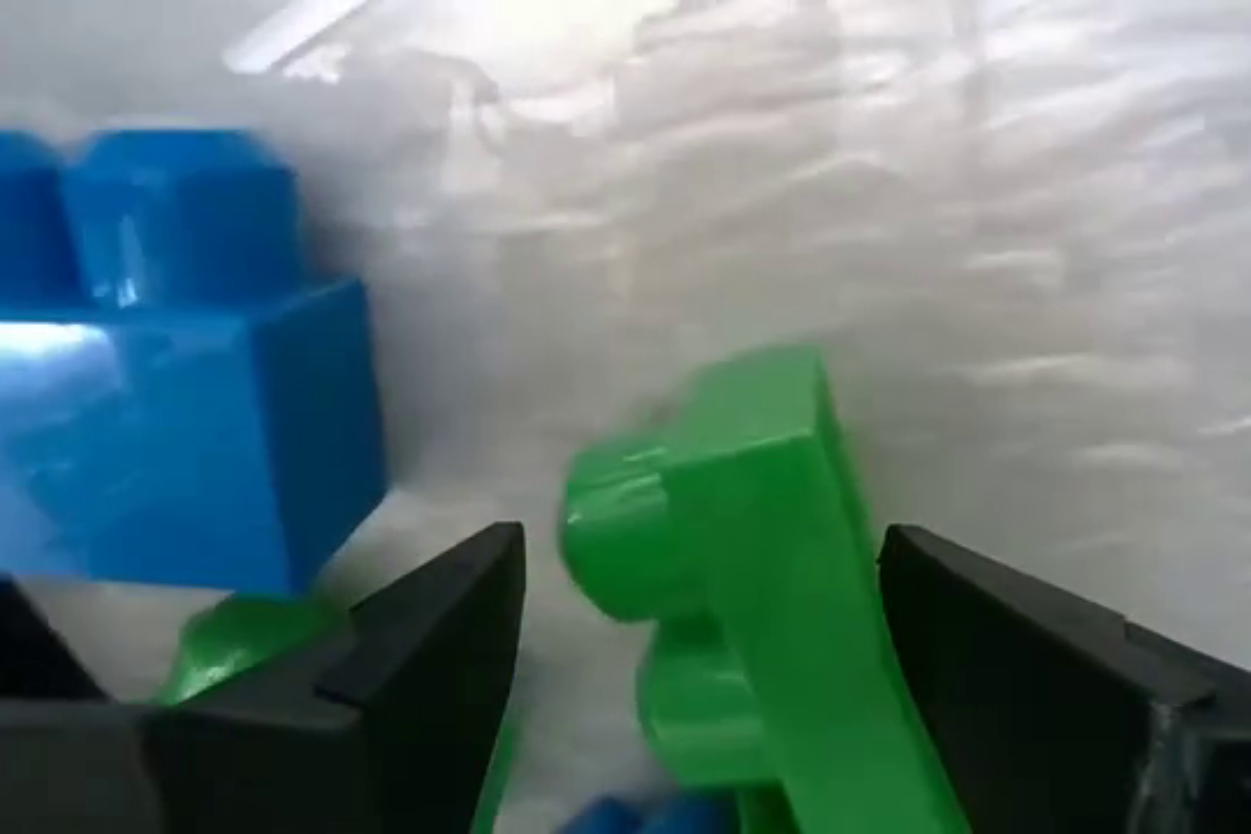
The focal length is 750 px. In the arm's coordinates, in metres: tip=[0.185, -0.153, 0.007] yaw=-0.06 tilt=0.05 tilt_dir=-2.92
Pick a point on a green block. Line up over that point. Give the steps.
Green block: at (744, 580)
Going straight down, the gripper lands at: (680, 555)
Gap right in the picture ≈ 0.006 m
Gap up in the picture ≈ 0.010 m (measured in the arm's xy plane; from this camera angle, the point appears below the landing spot)
Picture right, in the arm's axes = (cos(yaw), sin(yaw)) = (cos(-0.06), sin(-0.06)) = (0.998, -0.060)
Picture up, in the arm's axes = (-sin(yaw), cos(yaw)) = (0.060, 0.998)
Move = gap right × picture right + gap up × picture up = 0.006 × (0.998, -0.060) + 0.010 × (0.060, 0.998) = (0.007, 0.010) m
Goal = tip + move = (0.185, -0.153) + (0.007, 0.010) = (0.192, -0.143) m
Length of the move = √(0.007² + 0.010²) = 0.012 m
Already lined up (within 0.02 m)? 0.012 < 0.02, so yes
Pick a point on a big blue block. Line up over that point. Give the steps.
Big blue block: at (119, 371)
Going straight down, the gripper lands at: (680, 555)
Gap right in the picture ≈ -0.064 m
Gap up in the picture ≈ 0.032 m
Picture right, in the arm's axes = (cos(yaw), sin(yaw)) = (cos(-0.06), sin(-0.06)) = (0.998, -0.060)
Picture up, in the arm's axes = (-sin(yaw), cos(yaw)) = (0.060, 0.998)
Move = gap right × picture right + gap up × picture up = -0.064 × (0.998, -0.060) + 0.032 × (0.060, 0.998) = (-0.062, 0.036) m
Goal = tip + move = (0.185, -0.153) + (-0.062, 0.036) = (0.123, -0.117) m
Length of the move = √((-0.062)² + 0.036²) = 0.072 m
Already lined up (within 0.02 m)? 0.072 ≥ 0.02, so no
